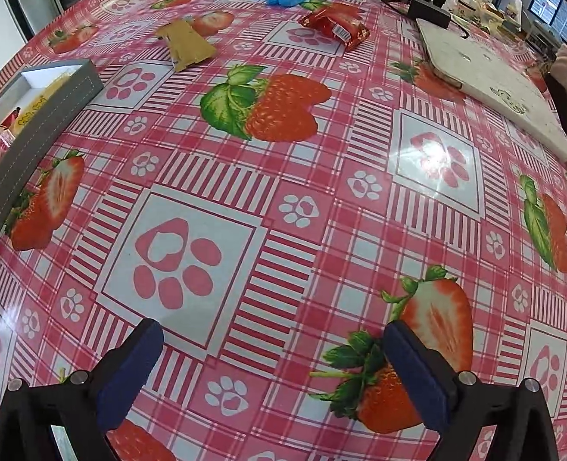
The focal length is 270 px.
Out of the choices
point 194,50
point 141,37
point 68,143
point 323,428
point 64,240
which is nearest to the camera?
point 323,428

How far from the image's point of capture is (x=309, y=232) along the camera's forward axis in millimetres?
128

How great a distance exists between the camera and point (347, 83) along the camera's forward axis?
17.9 centimetres

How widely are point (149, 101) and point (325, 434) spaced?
23.6 cm

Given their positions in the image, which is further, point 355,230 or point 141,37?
point 141,37

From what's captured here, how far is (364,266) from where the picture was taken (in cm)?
12.2

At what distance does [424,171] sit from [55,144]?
277mm

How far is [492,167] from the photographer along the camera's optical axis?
0.16 metres

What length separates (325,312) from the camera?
113 millimetres

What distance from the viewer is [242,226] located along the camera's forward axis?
5.05 inches

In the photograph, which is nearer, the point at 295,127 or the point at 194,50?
the point at 295,127

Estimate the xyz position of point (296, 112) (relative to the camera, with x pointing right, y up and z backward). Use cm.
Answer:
(0.9, 7.7, -16.1)

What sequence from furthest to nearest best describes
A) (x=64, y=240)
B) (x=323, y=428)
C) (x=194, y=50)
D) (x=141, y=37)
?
(x=141, y=37), (x=194, y=50), (x=64, y=240), (x=323, y=428)

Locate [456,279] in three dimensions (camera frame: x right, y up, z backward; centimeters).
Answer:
(9.5, -2.5, -12.1)

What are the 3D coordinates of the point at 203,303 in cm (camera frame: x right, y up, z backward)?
(-3.6, -3.3, -11.3)

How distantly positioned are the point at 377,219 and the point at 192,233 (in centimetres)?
9.4

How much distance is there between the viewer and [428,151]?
0.507 ft

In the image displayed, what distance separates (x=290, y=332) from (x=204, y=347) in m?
0.04

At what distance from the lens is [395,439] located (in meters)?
0.09

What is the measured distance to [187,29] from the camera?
190 millimetres

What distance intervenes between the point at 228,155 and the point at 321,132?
0.191 feet

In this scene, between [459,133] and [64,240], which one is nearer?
[64,240]

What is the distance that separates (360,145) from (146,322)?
0.485 ft
